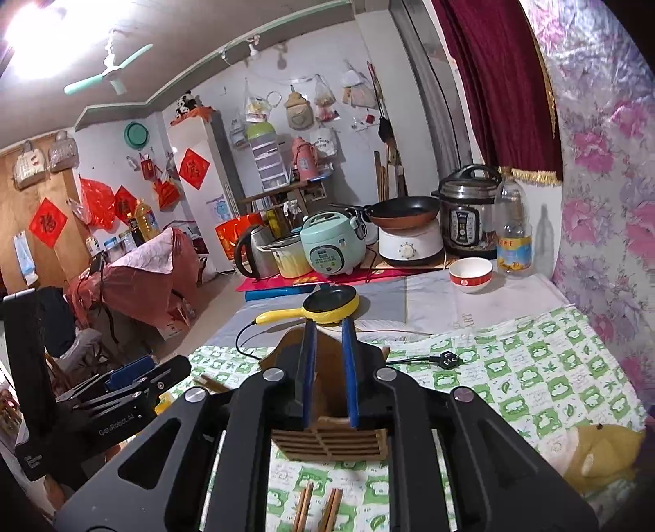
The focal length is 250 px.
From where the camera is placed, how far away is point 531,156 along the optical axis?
19.29 inches

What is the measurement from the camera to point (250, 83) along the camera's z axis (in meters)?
1.98

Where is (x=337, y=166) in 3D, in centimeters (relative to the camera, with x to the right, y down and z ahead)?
(9.3, -89.2, 223.8)

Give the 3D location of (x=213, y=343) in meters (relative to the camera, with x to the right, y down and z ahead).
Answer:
(-0.340, 0.244, 0.667)

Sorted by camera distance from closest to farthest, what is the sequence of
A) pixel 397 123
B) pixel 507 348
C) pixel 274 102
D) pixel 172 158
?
pixel 507 348 → pixel 397 123 → pixel 274 102 → pixel 172 158

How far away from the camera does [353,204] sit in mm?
2369

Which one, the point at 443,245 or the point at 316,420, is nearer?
the point at 316,420

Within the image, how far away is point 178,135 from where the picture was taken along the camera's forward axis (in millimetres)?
1993

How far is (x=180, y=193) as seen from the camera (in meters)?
2.55

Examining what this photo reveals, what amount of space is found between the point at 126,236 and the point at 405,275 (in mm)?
1919

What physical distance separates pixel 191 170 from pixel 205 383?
252.7 centimetres

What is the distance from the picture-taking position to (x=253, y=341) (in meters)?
0.63

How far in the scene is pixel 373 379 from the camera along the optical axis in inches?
3.04

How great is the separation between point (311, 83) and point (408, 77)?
2.887 feet

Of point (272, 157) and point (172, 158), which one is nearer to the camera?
point (272, 157)

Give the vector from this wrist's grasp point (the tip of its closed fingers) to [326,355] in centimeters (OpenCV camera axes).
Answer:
(-0.3, 6.5, 13.3)

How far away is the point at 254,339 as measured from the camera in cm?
64.1

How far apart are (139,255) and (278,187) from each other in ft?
4.09

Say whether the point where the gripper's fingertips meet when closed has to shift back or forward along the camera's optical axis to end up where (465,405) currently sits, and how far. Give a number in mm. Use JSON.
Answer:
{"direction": "back", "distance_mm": 69}

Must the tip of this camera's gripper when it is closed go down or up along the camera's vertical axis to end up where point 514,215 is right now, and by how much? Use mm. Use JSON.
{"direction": "up", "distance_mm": 158}

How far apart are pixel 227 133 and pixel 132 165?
119.7cm

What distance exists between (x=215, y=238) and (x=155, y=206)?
928mm

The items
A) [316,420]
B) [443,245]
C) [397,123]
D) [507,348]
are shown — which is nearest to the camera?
[316,420]

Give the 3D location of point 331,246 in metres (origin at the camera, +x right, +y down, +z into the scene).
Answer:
(0.012, -0.051, 0.809)

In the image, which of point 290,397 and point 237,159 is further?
point 237,159

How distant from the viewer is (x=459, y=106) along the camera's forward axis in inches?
64.72

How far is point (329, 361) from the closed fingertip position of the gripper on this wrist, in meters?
0.15
